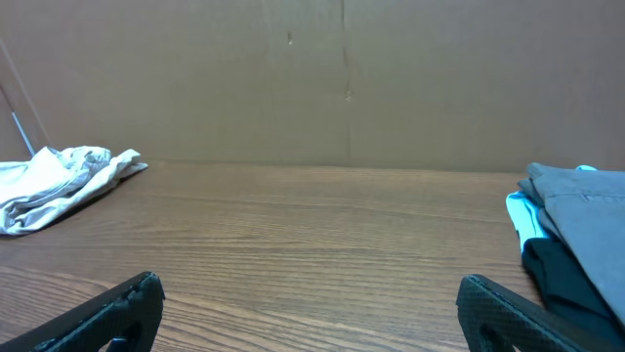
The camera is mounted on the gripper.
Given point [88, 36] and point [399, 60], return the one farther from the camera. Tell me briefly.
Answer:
I'd go with point [88, 36].
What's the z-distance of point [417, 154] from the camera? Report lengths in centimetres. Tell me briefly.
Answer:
61.1 cm or so.
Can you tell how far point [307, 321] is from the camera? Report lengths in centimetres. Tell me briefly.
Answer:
The depth is 31.2 cm.
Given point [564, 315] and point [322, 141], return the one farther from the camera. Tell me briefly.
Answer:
Point [322, 141] is deeper.
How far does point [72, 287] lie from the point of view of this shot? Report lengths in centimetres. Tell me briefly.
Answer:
38.1 cm or so.
